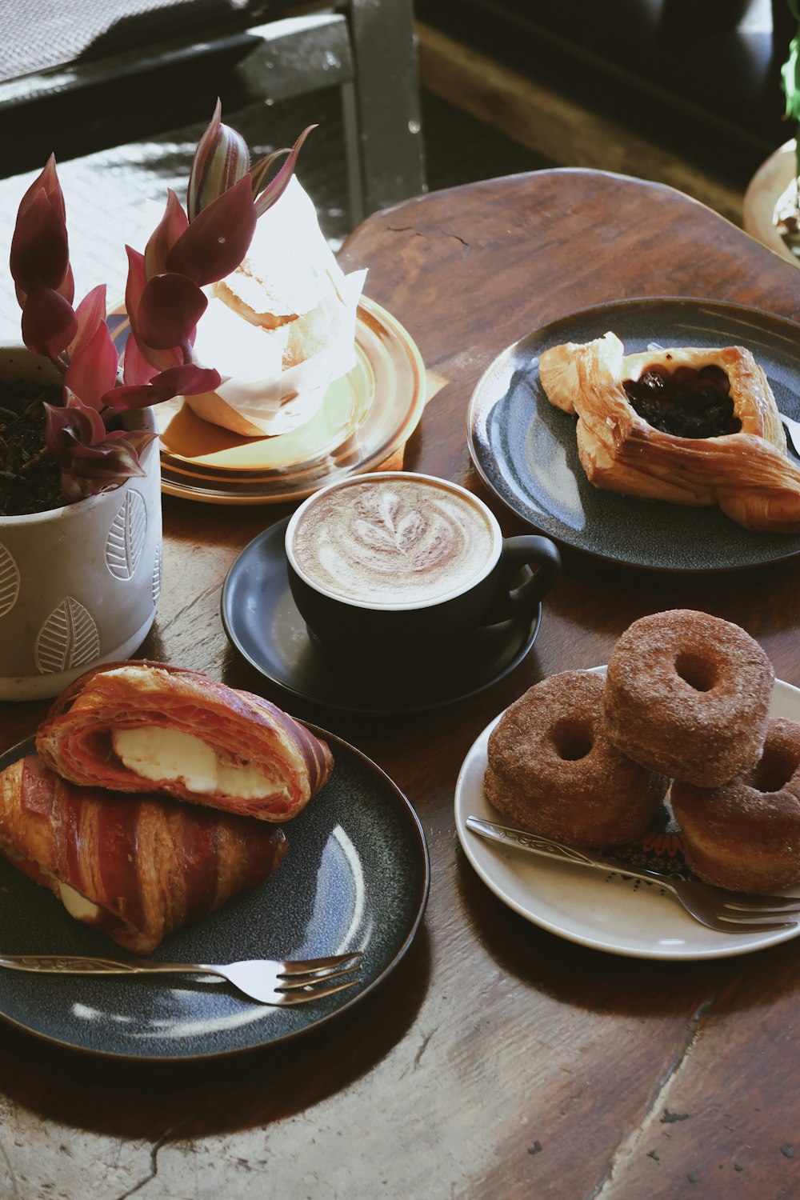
Let's figure out how wide the pastry in paper wrapper at (278, 324) is. In centimetres, please. Tell me briefly.
Answer:
7.8 centimeters, roughly.
If I drew a straight line from the black saucer at (348, 688) to the stacked plate at (312, 446), how long would it be, in centimetres? Tell me briefly.
Answer:
My estimate is 19.2 centimeters.
The black ceramic mug vs the stacked plate at (312, 446), which is nearer the lens? Tell me briefly.
Answer:
The black ceramic mug.
Give an estimate of the overall length of the pastry in paper wrapper at (278, 324). In centimetres, please. Tell me briefly.
Answer:
It's about 12.9 centimeters long.
How far are the pastry in paper wrapper at (278, 324) and the prosciutto-wrapped croissant half at (182, 741) from each other, in centimetres? Tell me briefly.
Answer:
Around 30.4 centimeters.
Given the pastry in paper wrapper at (278, 324) and the black saucer, return the one closer to the camera. Tell me briefly.
Answer:
Looks like the black saucer.
Please report the distance between the lens and the prosciutto-wrapped croissant half at (182, 741). In centimetres, please. Tell me briefly.
Answer:
About 72.7 centimeters.
Need the prosciutto-wrapped croissant half at (182, 741)'s length. In centimetres, please. Tell me briefly.
Answer:
That's around 11.1 centimeters.
